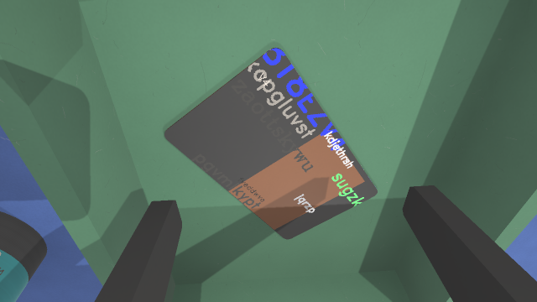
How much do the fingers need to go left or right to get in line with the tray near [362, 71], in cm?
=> 2.6 centimeters right.
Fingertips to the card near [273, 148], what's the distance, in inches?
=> 1.1 inches.
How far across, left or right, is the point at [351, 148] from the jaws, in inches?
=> 1.1 inches right.
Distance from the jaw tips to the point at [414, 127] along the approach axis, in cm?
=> 3.0 centimeters.
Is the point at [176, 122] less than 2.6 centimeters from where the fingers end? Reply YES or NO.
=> NO.
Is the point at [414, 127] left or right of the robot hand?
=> Right.
